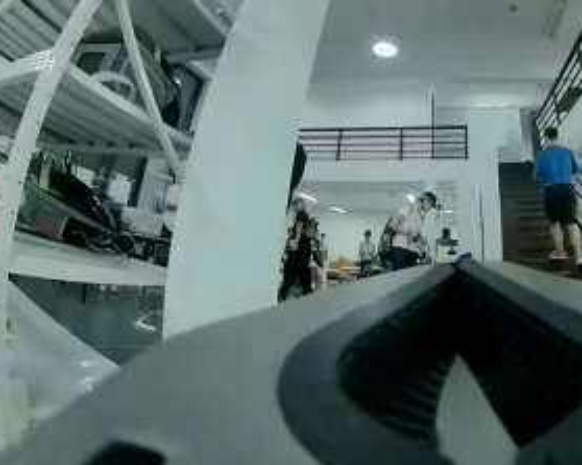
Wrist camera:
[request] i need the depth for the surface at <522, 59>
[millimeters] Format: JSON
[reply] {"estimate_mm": 4450}
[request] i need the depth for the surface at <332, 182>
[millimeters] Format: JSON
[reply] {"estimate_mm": 6316}
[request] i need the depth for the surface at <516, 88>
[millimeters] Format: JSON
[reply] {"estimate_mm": 4773}
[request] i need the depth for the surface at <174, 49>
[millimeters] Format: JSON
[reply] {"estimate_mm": 1343}
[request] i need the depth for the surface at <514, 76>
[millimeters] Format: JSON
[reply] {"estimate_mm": 4611}
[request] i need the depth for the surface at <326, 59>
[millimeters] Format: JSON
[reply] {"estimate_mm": 6577}
